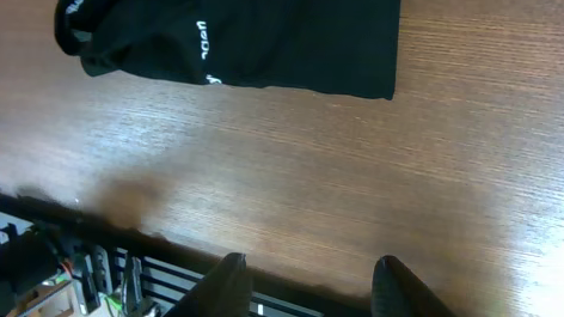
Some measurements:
### If the end effector wanted to touch the garment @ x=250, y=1, how should it shift along each of its own axes? Use millimetres.
left by 42, up by 42, forward by 208

